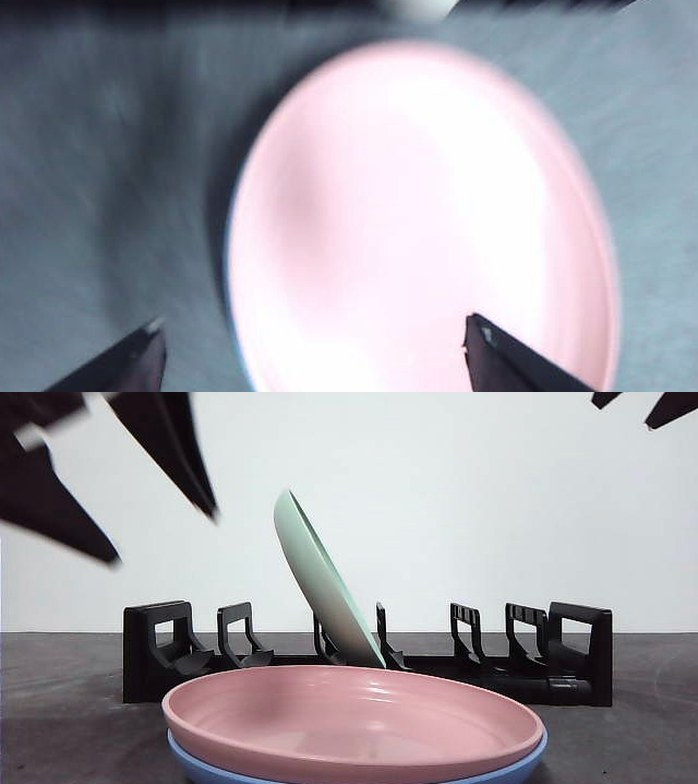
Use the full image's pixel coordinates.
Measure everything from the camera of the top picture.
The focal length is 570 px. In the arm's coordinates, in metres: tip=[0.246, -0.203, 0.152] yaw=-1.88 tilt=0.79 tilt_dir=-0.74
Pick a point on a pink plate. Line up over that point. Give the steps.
Pink plate: at (421, 259)
Spot straight below the gripper: (200, 368)
Offset right in the picture ≈ 0.102 m
Offset up in the picture ≈ 0.052 m
Picture right, in the arm's axes = (cos(yaw), sin(yaw)) = (cos(-1.88), sin(-1.88)) = (-0.304, -0.953)
Picture up, in the arm's axes = (-sin(yaw), cos(yaw)) = (0.953, -0.304)
Move = offset right × picture right + offset up × picture up = 0.102 × (-0.304, -0.953) + 0.052 × (0.953, -0.304) = (0.019, -0.113) m
Target = tip + move = (0.246, -0.203) + (0.019, -0.113) = (0.265, -0.316) m
Length of the move = √(0.019² + (-0.113)²) = 0.115 m
Lined up before moving (within 0.02 m)? 0.115 ≥ 0.02, so no
